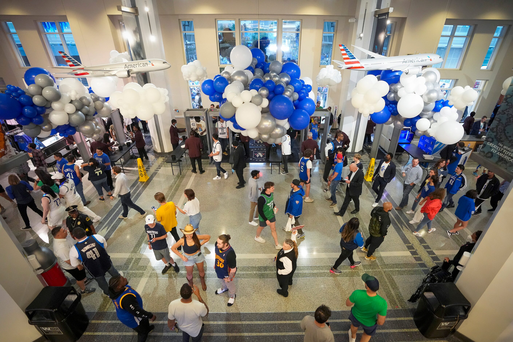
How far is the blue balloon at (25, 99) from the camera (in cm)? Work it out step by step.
Edge pixels: (18, 100), (32, 100)
True size ≈ 31.4 cm
Apparent size = 32 - 18 = 14 px
Focal length ≈ 240 px
Depth = focal length × true size / apparent size = 240 × 31.4 / 14 = 538.3 cm
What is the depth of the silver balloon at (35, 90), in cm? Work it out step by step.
Edge pixels: (27, 88), (42, 88)
True size ≈ 33.4 cm
Apparent size = 42 - 27 = 15 px
Depth = focal length × true size / apparent size = 240 × 33.4 / 15 = 534.4 cm
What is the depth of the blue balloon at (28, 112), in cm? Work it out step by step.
Edge pixels: (21, 111), (37, 111)
True size ≈ 33.7 cm
Apparent size = 37 - 21 = 16 px
Depth = focal length × true size / apparent size = 240 × 33.7 / 16 = 505.5 cm
